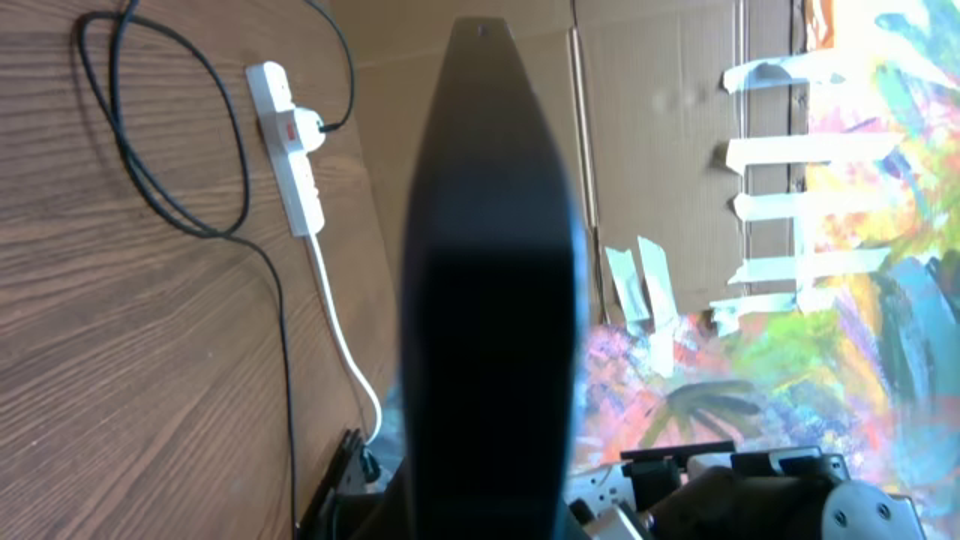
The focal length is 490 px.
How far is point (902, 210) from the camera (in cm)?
98.5
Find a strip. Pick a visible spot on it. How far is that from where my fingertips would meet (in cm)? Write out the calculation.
Where the fingertips would meet: at (476, 443), depth ≈ 9.5 cm
Strip: at (825, 147), depth ≈ 94.3 cm
Ahead = object depth - fingertip depth = 94.3 - 9.5 = 84.8 cm
Right of the fingertips ≈ 67.3 cm
Down from the fingertips ≈ -27.4 cm
Total distance = √(ahead² + right² + down²) = √(84.8² + 67.3² + (-27.4)²) = 111.7 cm
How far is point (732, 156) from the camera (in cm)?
95.2
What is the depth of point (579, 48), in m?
0.90
